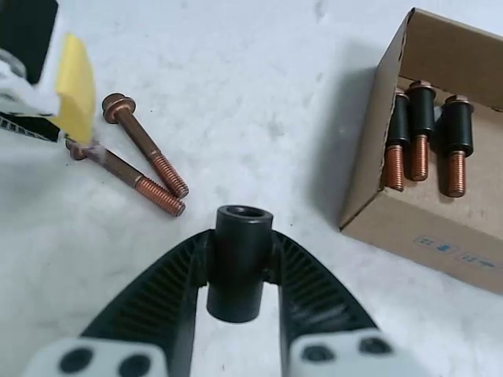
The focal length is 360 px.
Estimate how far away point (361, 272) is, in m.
0.185
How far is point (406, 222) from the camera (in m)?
0.157
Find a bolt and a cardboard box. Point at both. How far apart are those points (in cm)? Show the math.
Bolt: pixel (119, 106), depth ≈ 21.0 cm
Cardboard box: pixel (453, 236), depth ≈ 15.2 cm
Gap in the image plane ≈ 17.5 cm
Depth gap = 21.0 − 15.2 = 5.8 cm
Distance = √(gap in the image plane² + depth gap²) = √(17.5² + 5.8²) = 18.4 cm
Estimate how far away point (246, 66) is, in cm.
25.9
